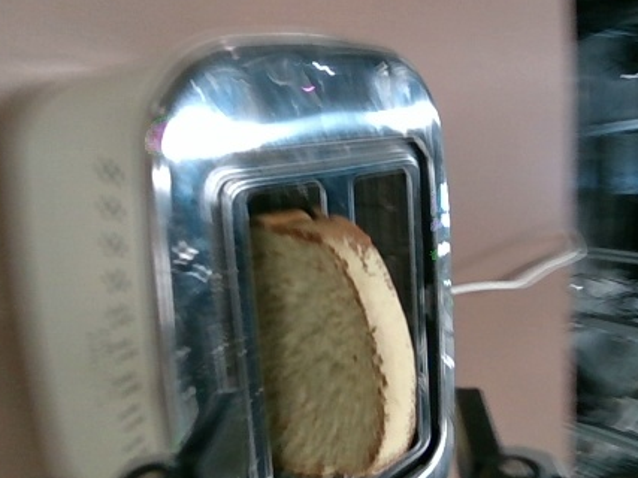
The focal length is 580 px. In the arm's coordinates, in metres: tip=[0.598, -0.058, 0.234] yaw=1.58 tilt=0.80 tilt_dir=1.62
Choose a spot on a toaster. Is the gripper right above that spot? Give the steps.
Toaster: at (70, 292)
Going straight down, the gripper lands at: (232, 362)
Error right in the picture ~ -0.023 m
Error up in the picture ~ 0.015 m
Picture right, in the arm's axes = (cos(yaw), sin(yaw)) = (cos(1.58), sin(1.58)) = (-0.009, 1.000)
Picture up, in the arm's axes = (-sin(yaw), cos(yaw)) = (-1.000, -0.009)
Move = error right * picture right + error up * picture up = -0.023 * (-0.009, 1.000) + 0.015 * (-1.000, -0.009) = (-0.015, -0.023) m
Target = tip + move = (0.598, -0.058) + (-0.015, -0.023) = (0.583, -0.081) m
Distance to move = sqrt((-0.015)**2 + (-0.023)**2) = 0.027 m
Lined up (within 0.02 m)? 0.027 >= 0.02, so no
